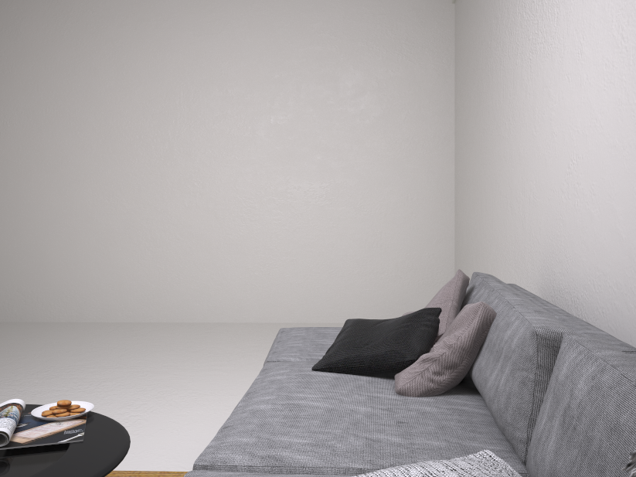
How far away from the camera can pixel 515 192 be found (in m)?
3.48

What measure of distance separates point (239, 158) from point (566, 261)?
14.1 feet

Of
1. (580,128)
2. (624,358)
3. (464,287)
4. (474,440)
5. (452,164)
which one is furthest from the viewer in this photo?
(452,164)

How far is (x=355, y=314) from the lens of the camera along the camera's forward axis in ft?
20.8

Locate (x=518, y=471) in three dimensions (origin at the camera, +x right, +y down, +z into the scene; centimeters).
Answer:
(47, 55, 160)

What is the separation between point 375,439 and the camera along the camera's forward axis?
175cm

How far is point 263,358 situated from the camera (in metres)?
4.87

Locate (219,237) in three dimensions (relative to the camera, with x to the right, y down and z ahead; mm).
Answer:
(-922, -8, 6434)

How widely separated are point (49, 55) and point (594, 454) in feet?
21.3

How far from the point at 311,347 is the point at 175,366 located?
82.7 inches

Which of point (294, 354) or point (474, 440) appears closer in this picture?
point (474, 440)

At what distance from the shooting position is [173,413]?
3.55 metres

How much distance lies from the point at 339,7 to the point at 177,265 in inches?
111

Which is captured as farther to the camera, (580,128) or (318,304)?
(318,304)

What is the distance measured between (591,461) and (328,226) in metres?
5.27

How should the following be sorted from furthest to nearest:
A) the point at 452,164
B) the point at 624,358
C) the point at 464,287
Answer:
the point at 452,164, the point at 464,287, the point at 624,358

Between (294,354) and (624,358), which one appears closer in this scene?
(624,358)

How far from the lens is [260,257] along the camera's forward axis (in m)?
6.41

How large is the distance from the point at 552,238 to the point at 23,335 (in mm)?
4764

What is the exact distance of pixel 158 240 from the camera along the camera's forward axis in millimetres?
6485

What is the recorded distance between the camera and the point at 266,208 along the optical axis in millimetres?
6386

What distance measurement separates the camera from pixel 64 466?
5.23ft

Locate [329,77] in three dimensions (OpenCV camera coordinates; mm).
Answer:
(107, -1478, 6285)
